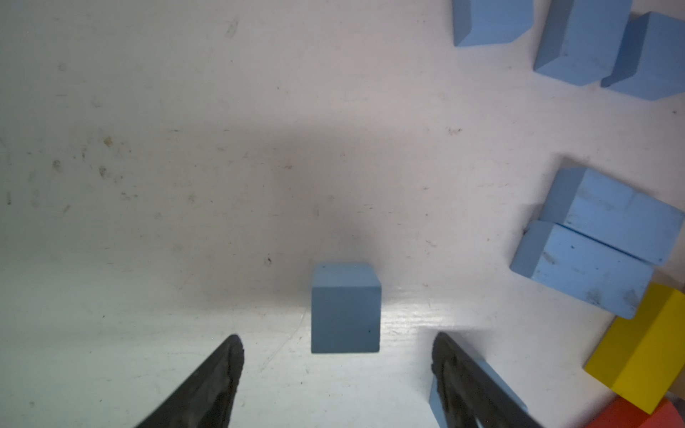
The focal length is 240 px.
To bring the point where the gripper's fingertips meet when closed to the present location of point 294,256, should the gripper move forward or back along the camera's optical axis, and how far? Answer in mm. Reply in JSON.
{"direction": "forward", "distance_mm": 33}

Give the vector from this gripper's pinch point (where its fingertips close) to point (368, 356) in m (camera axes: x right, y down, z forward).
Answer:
(0.017, 0.026, 0.039)

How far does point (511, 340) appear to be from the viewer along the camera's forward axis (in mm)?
137

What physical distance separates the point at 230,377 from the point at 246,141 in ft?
0.315

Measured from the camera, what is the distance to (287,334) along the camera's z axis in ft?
0.432

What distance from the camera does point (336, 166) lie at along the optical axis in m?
0.125

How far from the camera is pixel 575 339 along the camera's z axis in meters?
0.139

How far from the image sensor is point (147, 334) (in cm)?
12.8

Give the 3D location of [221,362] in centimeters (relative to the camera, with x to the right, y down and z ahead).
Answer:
(-3.9, 4.7, 7.9)

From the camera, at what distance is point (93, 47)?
0.116 meters

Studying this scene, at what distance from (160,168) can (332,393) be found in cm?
14.6

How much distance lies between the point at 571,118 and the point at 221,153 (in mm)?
183

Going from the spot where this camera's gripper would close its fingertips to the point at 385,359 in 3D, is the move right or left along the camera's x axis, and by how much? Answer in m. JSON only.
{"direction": "right", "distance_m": 0.027}

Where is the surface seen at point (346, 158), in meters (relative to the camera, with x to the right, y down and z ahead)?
(0.004, -0.025, 0.124)

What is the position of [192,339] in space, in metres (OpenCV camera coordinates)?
(-0.078, 0.065, 0.129)

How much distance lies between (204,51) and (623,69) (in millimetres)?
206

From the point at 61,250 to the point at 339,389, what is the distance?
16.2 centimetres

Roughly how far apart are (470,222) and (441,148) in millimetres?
41

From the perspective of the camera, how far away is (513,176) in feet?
0.421

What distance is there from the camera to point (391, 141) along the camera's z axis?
12.4 cm

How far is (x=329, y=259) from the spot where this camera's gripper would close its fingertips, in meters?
0.043

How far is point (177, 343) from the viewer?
12.9 centimetres
